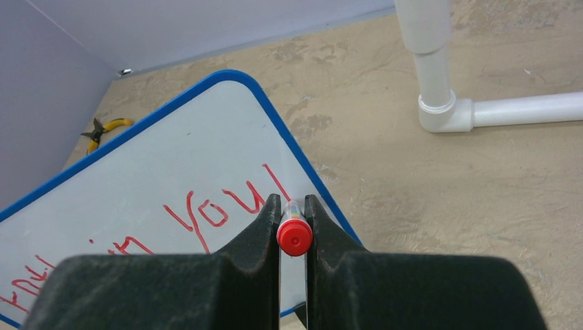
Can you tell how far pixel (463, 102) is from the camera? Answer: That's 11.2 in.
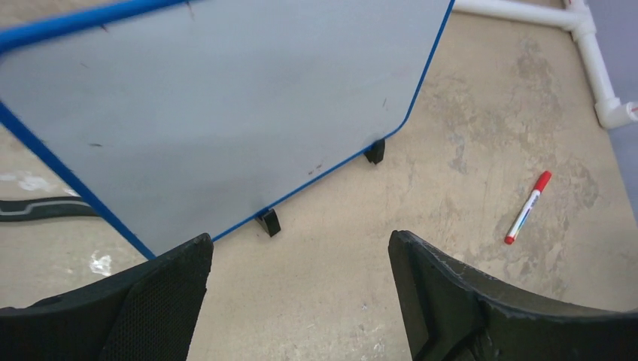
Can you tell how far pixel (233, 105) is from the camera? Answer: That's 7.4 in.
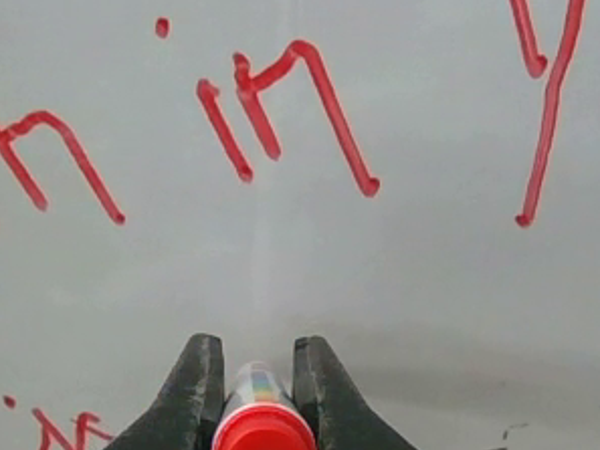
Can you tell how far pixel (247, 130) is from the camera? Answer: That's 7.3 in.
